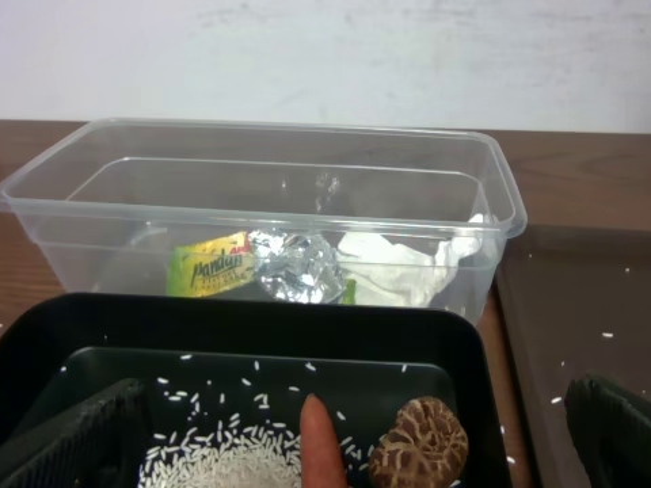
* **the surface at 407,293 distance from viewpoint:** 275 millimetres
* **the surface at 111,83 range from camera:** 599 millimetres
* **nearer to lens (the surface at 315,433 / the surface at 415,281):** the surface at 315,433
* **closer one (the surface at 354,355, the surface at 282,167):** the surface at 354,355
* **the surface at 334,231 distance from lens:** 244 millimetres
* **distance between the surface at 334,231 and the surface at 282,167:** 143 millimetres
